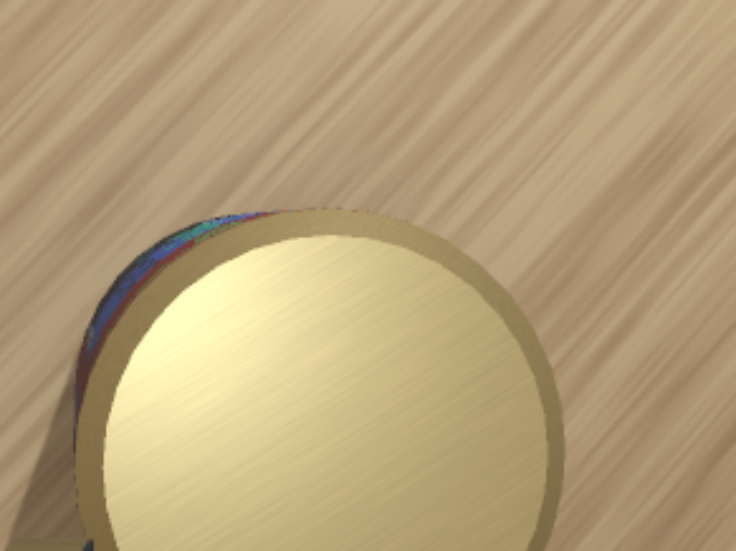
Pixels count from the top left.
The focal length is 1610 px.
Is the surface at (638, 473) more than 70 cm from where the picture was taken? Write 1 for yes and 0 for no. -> 0
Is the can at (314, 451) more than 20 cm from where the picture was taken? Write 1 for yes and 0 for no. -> 1
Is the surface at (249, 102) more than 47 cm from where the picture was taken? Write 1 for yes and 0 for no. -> 0
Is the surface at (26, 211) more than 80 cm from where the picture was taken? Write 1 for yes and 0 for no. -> 0
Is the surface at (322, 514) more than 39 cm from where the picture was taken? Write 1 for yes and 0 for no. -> 0
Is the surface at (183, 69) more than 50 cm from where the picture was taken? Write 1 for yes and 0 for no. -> 0
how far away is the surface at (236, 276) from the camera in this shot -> 23.4 cm
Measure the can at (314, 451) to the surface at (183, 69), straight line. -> 12.9 cm
